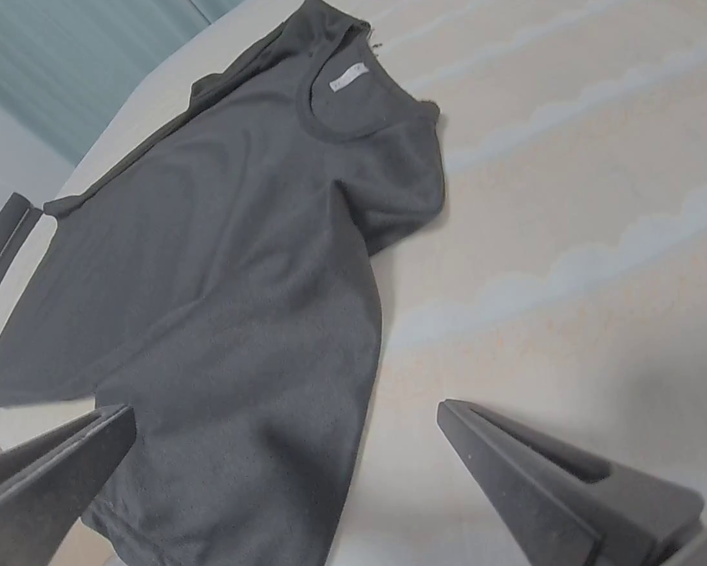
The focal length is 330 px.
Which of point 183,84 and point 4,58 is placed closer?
point 183,84

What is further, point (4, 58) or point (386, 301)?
point (4, 58)

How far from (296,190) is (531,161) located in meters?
0.122

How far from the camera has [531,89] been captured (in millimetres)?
154

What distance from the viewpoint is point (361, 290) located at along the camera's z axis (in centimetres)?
13.4

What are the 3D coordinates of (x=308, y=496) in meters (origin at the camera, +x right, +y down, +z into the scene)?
(-0.012, 0.071, 0.101)

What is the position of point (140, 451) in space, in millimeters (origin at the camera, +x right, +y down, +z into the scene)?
(-100, 87, 134)

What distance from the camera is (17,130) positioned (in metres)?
1.414

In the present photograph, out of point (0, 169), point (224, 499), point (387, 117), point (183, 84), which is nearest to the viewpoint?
point (224, 499)

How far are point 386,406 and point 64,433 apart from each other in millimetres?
97

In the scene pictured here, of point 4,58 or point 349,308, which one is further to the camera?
point 4,58

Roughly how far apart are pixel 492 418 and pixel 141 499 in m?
0.148

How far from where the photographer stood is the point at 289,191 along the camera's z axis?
18.8cm

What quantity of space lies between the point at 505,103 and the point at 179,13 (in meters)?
1.758

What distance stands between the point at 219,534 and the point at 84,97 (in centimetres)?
241.9

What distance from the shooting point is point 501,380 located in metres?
0.104

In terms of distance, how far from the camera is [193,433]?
0.419 feet

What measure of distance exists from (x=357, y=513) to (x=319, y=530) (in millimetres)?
13

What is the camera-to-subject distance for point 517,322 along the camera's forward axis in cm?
11.1

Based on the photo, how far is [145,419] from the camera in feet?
0.465

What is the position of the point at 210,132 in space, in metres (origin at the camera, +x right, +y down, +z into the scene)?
(-0.140, -0.152, 0.294)

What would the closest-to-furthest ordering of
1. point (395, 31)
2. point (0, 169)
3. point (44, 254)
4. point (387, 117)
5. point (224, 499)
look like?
point (224, 499) → point (387, 117) → point (395, 31) → point (44, 254) → point (0, 169)

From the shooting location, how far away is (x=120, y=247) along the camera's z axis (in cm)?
26.7
